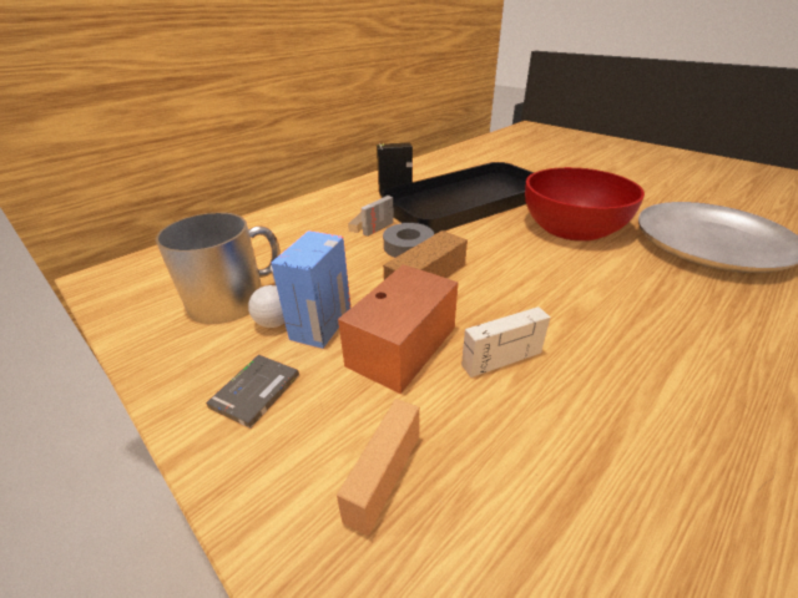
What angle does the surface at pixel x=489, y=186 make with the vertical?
Approx. 90°
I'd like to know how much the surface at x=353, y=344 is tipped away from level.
Approx. 90°
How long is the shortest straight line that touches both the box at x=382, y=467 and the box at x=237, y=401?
Approx. 4 inches
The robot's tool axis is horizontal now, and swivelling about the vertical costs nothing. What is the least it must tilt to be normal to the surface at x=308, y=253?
Approx. 90°
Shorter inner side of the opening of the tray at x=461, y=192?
Approx. 5 inches
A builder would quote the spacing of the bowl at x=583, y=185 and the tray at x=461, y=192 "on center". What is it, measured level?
Approx. 7 inches
